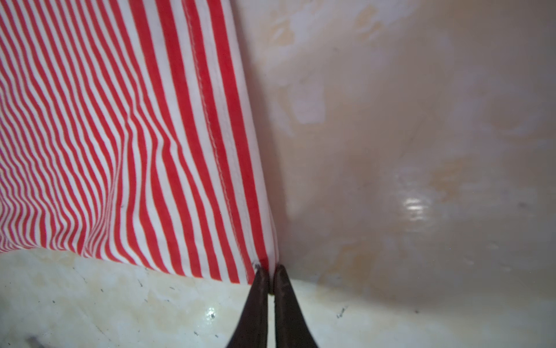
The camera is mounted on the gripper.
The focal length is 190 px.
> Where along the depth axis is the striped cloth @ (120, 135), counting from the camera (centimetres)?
10.5
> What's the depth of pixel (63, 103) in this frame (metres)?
0.114
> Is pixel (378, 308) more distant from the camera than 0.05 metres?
yes
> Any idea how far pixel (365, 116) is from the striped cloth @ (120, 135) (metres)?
0.120
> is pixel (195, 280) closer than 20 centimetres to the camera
yes
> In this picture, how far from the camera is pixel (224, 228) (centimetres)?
9.9
